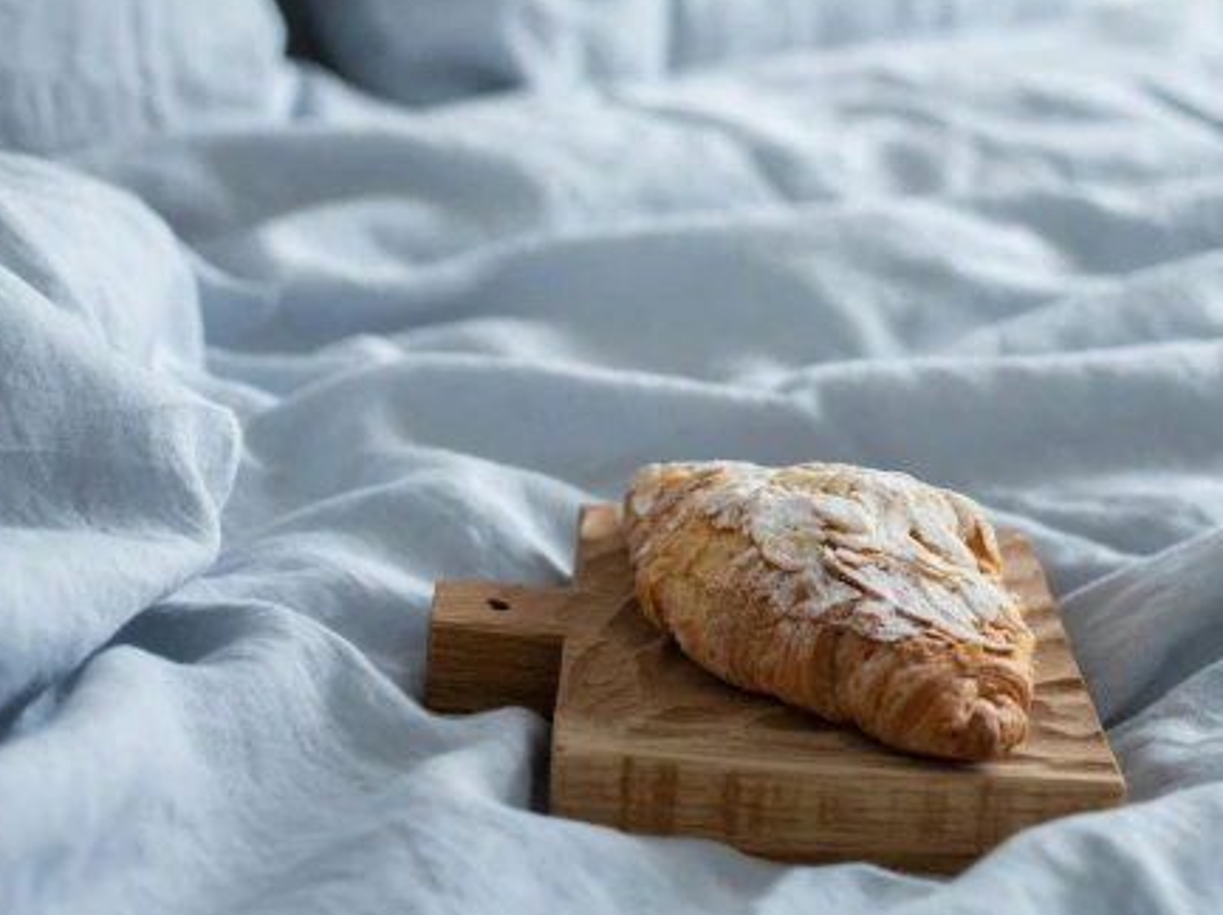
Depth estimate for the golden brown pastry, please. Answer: Roughly 118 cm
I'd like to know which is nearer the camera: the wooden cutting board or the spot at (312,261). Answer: The wooden cutting board
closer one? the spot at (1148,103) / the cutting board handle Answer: The cutting board handle
